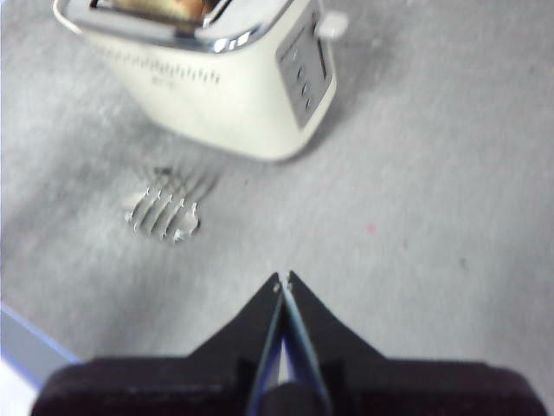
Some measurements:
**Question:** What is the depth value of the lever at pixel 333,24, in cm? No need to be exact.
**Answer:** 36 cm

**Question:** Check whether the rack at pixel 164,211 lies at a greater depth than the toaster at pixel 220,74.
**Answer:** yes

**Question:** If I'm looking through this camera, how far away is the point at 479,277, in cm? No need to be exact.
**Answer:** 35 cm

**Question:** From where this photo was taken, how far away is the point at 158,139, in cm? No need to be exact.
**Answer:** 54 cm

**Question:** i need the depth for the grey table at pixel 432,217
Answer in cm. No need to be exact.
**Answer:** 39 cm

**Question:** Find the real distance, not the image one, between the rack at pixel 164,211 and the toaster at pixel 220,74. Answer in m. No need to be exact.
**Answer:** 0.20 m

